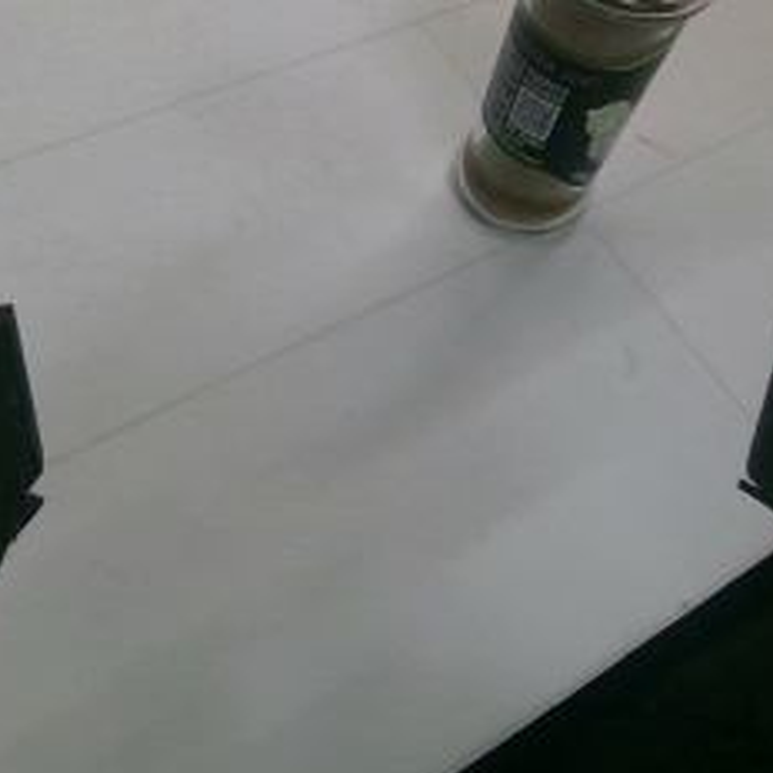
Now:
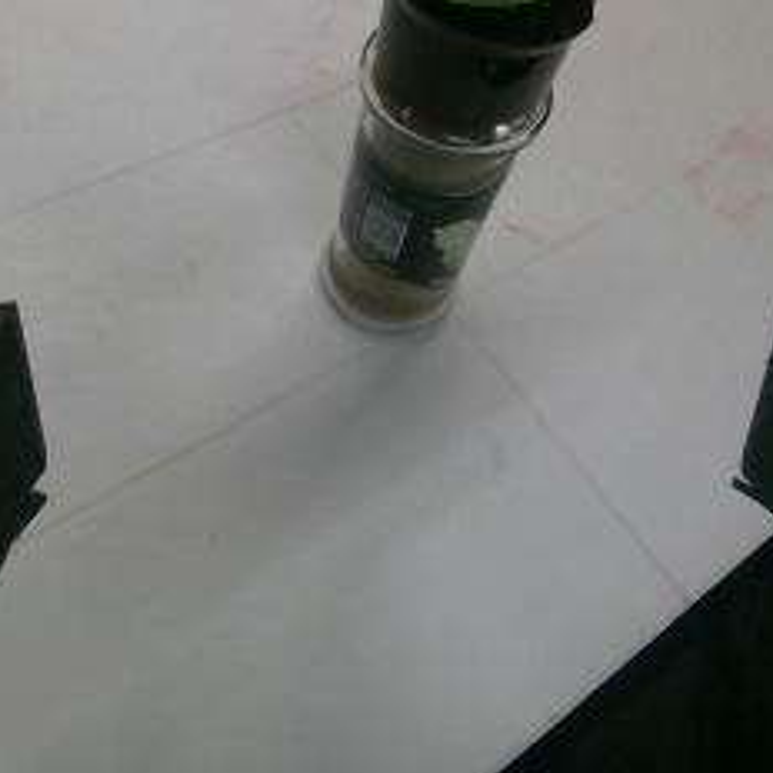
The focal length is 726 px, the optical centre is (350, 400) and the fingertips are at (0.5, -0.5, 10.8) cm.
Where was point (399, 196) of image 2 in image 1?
[557, 73]
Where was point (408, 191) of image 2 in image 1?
[567, 66]
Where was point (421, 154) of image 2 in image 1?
[587, 21]
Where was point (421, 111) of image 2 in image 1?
out of view
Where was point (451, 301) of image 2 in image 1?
[584, 205]
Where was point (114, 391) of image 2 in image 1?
[254, 275]
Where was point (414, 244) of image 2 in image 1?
[565, 128]
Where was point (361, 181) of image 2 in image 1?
[516, 61]
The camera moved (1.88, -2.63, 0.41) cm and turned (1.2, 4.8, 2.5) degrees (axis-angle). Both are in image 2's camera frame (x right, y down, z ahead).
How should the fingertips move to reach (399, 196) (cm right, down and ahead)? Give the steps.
In image 1: (557, 73)
Lens distortion: small
Without the rotation = (557, 73) rotated by (-1.2, -4.8, -2.5) degrees = (477, 90)
Disparity in y = 90 − 196 = -106 px
Pixels from centre = 90 − 400 = -310 px
Depth = (focal length × move down − pixels from centre × move ahead) ÷ disparity = (726 × (-2.63) − (-310) × 0.41) ÷ (-106) = (-1909.38 − (-127.1)) ÷ (-106) = -1782.28 ÷ (-106) = 16.8 cm
Right of the camera = (x − centre x) × depth ÷ focal length = (399 − 350) × 16.8 ÷ 726 = 1.1 cm
Down from the camera = (y − centre y) × depth ÷ focal length = (196 − 400) × 16.8 ÷ 726 = -4.7 cm
From the fingertips = (right, down, depth) − fingertips = (1.1, -4.7, 16.8) − (0.5, -0.5, 10.8) = (0.6, -4.2, 6.0) cm
If I closed now, would that point be between the fingertips? no
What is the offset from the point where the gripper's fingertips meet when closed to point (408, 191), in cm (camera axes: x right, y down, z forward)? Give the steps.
In image 1: (567, 66)
Lens distortion: small
Without the rotation = (567, 66) rotated by (-1.2, -4.8, -2.5) degrees = (487, 83)
Disparity in y = 83 − 191 = -108 px
Pixels from centre = 83 − 400 = -317 px
Depth = (focal length × move down − pixels from centre × move ahead) ÷ disparity = (726 × (-2.63) − (-317) × 0.41) ÷ (-108) = (-1909.38 − (-129.97)) ÷ (-108) = -1779.41 ÷ (-108) = 16.5 cm
Right of the camera = (x − centre x) × depth ÷ focal length = (408 − 350) × 16.5 ÷ 726 = 1.3 cm
Down from the camera = (y − centre y) × depth ÷ focal length = (191 − 400) × 16.5 ÷ 726 = -4.8 cm
From the fingertips = (right, down, depth) − fingertips = (1.3, -4.8, 16.5) − (0.5, -0.5, 10.8) = (0.8, -4.3, 5.7) cm
If I closed now, would that point be between the fingertips? no
